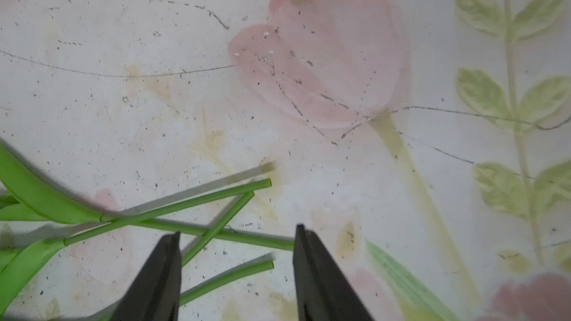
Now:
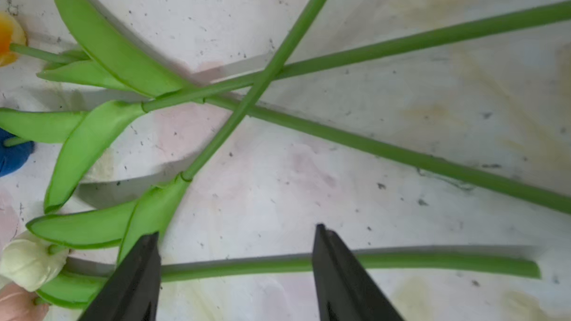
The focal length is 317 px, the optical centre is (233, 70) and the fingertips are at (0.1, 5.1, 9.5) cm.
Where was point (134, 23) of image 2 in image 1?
[51, 170]
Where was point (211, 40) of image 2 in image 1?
[103, 175]
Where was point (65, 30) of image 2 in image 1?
out of view
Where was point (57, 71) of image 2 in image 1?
out of view
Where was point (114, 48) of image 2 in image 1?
[36, 191]
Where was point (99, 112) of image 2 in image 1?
[31, 249]
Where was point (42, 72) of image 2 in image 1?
out of view
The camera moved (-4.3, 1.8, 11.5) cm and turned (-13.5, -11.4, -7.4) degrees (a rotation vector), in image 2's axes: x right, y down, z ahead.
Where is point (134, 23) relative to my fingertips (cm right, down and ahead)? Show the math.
Match in image 1: (51, 170)
Lens distortion: small, but non-square pixels can throw off triangulation
Estimated depth ≈ 16.5 cm
Right of the camera ≈ -5.2 cm
Down from the camera ≈ -2.3 cm
Offset = (right, down, depth) - fingertips = (-5.2, -2.3, 16.5) - (0.1, 5.1, 9.5) = (-5.3, -7.4, 7.0) cm
Between the fingers? no
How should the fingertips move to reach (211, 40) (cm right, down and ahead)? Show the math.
Match in image 1: (103, 175)
Lens distortion: small
Corrected for the turn = (103, 175) rotated by (13.5, 11.4, 7.4) degrees = (169, 81)
Disparity in x = 169 - 211 = -42 px
Pixels from centre = 169 - 233 = -64 px
Depth = (focal length · move right - pixels from centre · move ahead) / disparity = (317 · (-4.3) - (-64) · 11.5) / (-42) = (-1363.1 - (-736)) / (-42) = -627.1 / (-42) = 14.9 cm
Right of the camera = (x - centre x) · depth / focal length = (211 - 233) · 14.9 / 317 = -1.0 cm
Down from the camera = (y - centre y) · depth / focal length = (40 - 70) · 14.9 / 317 = -1.4 cm
Offset = (right, down, depth) - fingertips = (-1.0, -1.4, 14.9) - (0.1, 5.1, 9.5) = (-1.1, -6.5, 5.4) cm
Between the fingers? no
